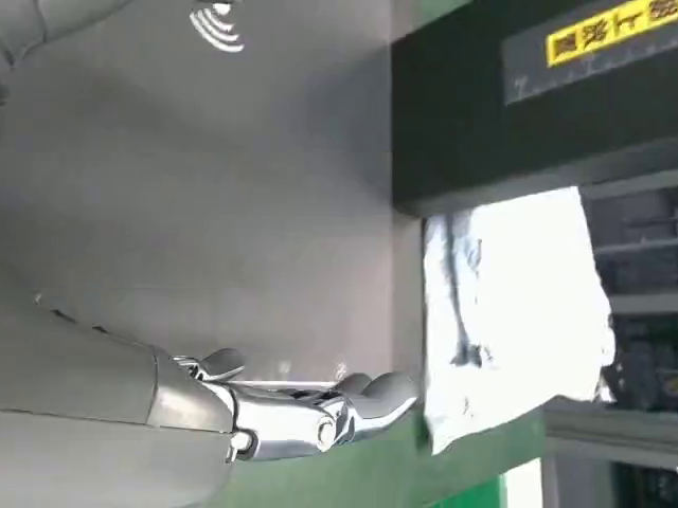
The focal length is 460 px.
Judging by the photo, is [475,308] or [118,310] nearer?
[118,310]

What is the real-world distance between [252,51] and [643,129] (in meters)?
0.222

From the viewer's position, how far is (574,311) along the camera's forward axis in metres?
0.489

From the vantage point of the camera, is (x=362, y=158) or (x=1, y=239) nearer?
(x=1, y=239)

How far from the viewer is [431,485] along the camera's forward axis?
1.323 ft

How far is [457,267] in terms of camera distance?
41.1 cm

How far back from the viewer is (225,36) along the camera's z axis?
0.826 feet

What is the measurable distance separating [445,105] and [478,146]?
0.047 meters

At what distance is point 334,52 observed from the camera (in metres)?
0.331

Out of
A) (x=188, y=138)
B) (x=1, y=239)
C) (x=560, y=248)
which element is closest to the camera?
(x=1, y=239)

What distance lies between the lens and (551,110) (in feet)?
0.970

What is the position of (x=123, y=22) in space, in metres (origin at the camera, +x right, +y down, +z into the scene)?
(-0.100, -0.108, 0.204)

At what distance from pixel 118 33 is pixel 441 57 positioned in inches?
9.52

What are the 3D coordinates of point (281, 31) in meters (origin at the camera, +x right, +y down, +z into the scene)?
(-0.037, -0.142, 0.290)

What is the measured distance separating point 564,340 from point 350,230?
289mm

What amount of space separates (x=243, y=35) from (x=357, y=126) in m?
0.109

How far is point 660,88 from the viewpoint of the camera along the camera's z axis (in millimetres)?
261

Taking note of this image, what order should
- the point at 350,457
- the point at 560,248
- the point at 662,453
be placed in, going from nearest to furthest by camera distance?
the point at 350,457 → the point at 560,248 → the point at 662,453

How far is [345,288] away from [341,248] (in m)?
0.027

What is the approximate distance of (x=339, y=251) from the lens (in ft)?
0.989

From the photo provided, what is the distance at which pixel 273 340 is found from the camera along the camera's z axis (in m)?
0.247

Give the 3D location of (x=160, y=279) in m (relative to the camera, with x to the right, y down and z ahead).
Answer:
(-0.081, 0.012, 0.200)
